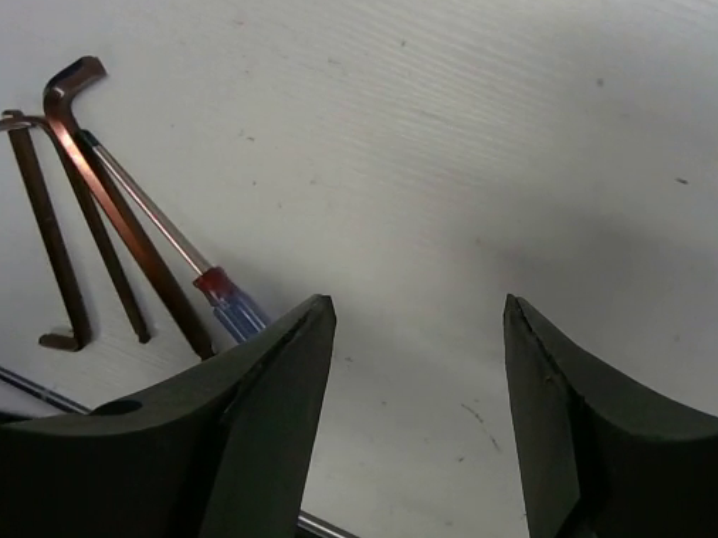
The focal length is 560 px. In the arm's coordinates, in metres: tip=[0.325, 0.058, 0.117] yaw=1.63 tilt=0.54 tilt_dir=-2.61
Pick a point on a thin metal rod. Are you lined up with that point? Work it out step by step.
Thin metal rod: at (172, 233)
Going straight down, the gripper lands at: (493, 188)
Error right in the picture ~ -0.177 m
Error up in the picture ~ -0.041 m
Picture right, in the arm's axes = (cos(yaw), sin(yaw)) = (cos(1.63), sin(1.63)) = (-0.059, 0.998)
Picture up, in the arm's axes = (-sin(yaw), cos(yaw)) = (-0.998, -0.059)
Move = error right * picture right + error up * picture up = -0.177 * (-0.059, 0.998) + (-0.041) * (-0.998, -0.059) = (0.051, -0.174) m
New position = tip + move = (0.325, 0.058) + (0.051, -0.174) = (0.376, -0.116) m
Length of the move = sqrt(0.051**2 + (-0.174)**2) = 0.181 m
Lined up (within 0.02 m)? 0.181 >= 0.02, so no
